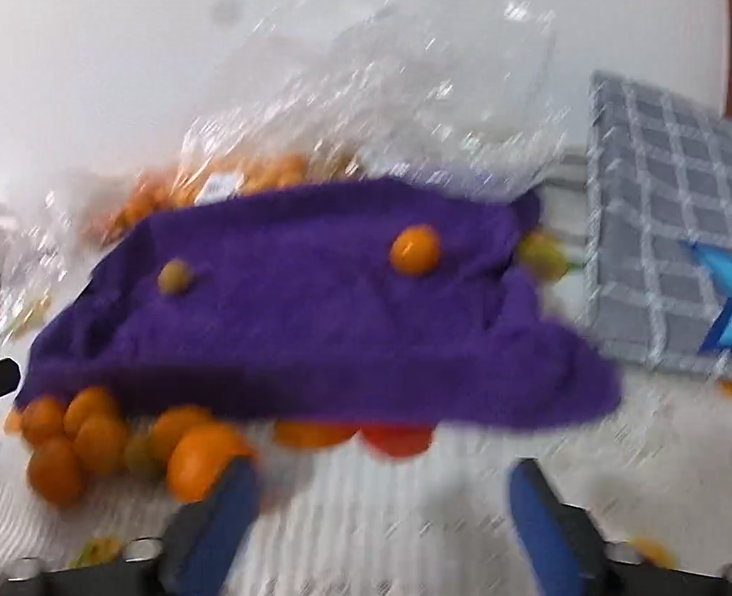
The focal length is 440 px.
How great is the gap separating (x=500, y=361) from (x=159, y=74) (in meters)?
0.544

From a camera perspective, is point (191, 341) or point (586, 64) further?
point (586, 64)

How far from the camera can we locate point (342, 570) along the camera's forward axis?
0.153m

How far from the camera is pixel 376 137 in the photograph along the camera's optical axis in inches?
15.13

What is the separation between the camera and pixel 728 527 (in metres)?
0.123

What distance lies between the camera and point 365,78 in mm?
397

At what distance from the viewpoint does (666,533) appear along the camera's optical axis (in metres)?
0.132

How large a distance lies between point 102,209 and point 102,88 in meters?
0.207

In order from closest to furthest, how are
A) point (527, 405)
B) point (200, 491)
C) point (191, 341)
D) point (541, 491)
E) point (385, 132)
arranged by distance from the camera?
1. point (541, 491)
2. point (200, 491)
3. point (527, 405)
4. point (191, 341)
5. point (385, 132)

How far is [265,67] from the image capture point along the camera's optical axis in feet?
1.412

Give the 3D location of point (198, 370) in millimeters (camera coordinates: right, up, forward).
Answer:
(-87, -36, 213)

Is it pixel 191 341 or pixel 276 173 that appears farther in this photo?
pixel 276 173

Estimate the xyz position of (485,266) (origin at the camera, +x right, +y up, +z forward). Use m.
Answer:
(0.072, 0.019, 0.257)

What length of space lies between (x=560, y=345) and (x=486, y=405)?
0.143ft

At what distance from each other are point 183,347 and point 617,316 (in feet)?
0.881

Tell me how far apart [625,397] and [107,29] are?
2.208ft

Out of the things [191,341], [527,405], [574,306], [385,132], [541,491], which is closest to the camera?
[541,491]

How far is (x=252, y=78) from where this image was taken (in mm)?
436

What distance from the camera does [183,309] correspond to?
31.2cm

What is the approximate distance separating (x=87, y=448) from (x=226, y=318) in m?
0.131

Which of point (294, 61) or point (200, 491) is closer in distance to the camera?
point (200, 491)

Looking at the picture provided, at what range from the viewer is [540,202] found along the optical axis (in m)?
0.320

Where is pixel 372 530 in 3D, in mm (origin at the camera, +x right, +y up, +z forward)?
(2, -97, 167)
